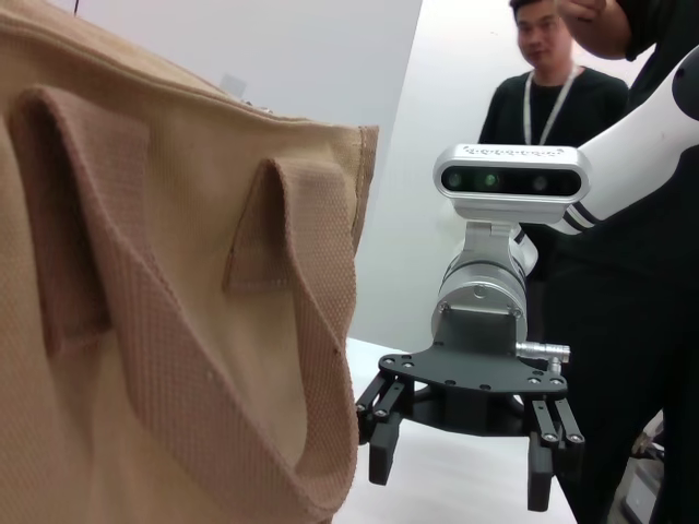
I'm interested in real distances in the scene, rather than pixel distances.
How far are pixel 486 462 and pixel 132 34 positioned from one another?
0.610 meters

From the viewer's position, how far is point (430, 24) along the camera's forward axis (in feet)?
6.001

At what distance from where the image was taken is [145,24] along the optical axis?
77.8 cm

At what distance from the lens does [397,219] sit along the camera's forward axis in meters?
1.893

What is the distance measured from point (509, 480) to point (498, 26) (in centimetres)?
152.7

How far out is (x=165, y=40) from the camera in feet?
2.571

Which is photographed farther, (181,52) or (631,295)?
(631,295)

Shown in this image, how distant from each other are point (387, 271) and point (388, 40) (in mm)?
1135

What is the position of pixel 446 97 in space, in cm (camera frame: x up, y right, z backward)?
(46.8, 29.0, -186.6)

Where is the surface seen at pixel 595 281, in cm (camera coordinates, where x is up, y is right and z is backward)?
(-2.7, 42.4, -112.1)

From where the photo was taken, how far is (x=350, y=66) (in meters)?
0.814

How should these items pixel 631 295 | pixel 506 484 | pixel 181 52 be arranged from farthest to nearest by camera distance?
pixel 631 295 → pixel 181 52 → pixel 506 484

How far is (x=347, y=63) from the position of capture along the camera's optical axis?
81.3 cm

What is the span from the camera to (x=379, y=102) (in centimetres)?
82.9

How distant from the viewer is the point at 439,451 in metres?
0.633

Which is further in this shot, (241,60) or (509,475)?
(241,60)

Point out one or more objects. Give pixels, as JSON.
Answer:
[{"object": "person", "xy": [546, 99]}]

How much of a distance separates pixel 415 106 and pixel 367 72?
1.077m
